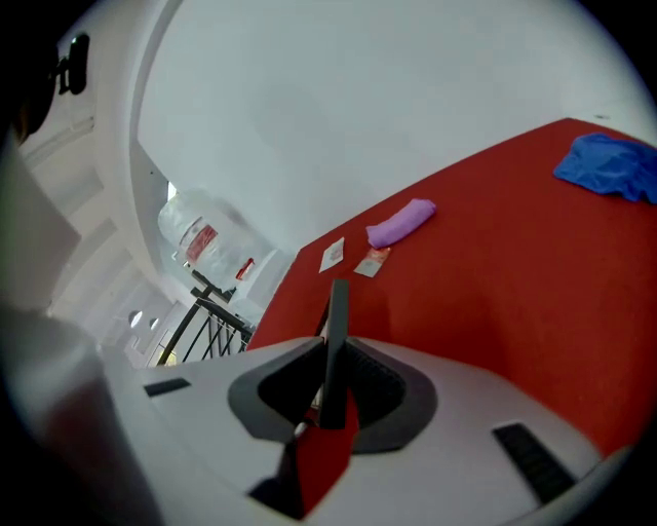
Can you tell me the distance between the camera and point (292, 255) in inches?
29.84

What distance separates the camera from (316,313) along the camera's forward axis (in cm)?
31.4

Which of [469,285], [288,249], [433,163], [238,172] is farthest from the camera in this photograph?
[288,249]

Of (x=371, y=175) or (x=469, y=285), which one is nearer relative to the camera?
(x=469, y=285)

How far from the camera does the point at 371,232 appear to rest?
0.320m

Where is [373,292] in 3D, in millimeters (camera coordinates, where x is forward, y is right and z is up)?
(251, 68, -50)

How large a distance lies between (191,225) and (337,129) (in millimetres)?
606

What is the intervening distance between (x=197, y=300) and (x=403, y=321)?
2.131 metres

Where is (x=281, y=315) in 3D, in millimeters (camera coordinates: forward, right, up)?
(411, -142, -150)

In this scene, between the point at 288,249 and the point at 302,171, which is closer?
the point at 302,171

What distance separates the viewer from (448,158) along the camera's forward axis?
1.088ft

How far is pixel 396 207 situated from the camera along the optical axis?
0.389m

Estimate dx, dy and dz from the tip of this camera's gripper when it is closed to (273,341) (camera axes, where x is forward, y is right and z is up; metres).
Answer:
(0.241, -0.139, -0.144)

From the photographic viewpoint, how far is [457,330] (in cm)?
12.9

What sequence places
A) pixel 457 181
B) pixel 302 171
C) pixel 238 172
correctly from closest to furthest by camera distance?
1. pixel 457 181
2. pixel 302 171
3. pixel 238 172

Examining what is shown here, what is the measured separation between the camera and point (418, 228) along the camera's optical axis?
27.4cm

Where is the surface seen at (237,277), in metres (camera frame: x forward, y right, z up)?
(0.580, -0.390, -0.064)

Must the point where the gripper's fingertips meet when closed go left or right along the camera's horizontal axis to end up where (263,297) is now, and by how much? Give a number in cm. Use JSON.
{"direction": "left", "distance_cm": 25.8}

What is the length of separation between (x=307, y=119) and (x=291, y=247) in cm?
52.9

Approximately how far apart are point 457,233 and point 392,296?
0.472ft

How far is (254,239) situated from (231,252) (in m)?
0.141

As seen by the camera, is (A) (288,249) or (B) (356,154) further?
(A) (288,249)

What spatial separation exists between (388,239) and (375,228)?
0.157 feet

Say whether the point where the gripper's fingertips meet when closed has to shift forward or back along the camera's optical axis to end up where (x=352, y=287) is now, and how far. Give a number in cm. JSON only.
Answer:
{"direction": "forward", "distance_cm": 18.8}

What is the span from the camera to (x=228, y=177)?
1.782 ft

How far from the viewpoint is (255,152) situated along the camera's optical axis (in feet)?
1.495

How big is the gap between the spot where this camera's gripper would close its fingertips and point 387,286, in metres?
0.164
